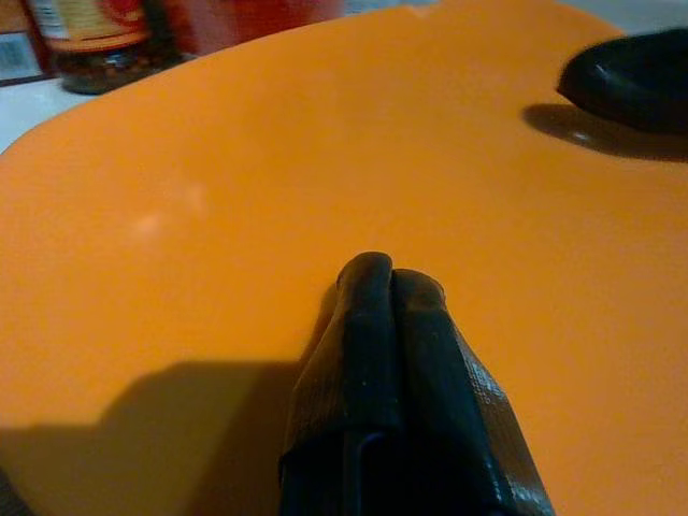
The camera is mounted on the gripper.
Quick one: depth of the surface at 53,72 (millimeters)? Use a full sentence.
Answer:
The distance between the lens and the surface at 53,72 is 293 millimeters.
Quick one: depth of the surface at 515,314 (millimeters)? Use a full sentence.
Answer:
The distance between the lens and the surface at 515,314 is 107 millimeters.
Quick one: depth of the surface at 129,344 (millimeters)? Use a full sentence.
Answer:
The distance between the lens and the surface at 129,344 is 103 millimeters.
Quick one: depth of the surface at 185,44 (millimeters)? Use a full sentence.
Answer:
The distance between the lens and the surface at 185,44 is 272 millimeters.
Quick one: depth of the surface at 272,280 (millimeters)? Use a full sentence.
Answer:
The distance between the lens and the surface at 272,280 is 116 millimeters.
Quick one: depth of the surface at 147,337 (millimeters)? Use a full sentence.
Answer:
The distance between the lens and the surface at 147,337 is 104 millimeters.
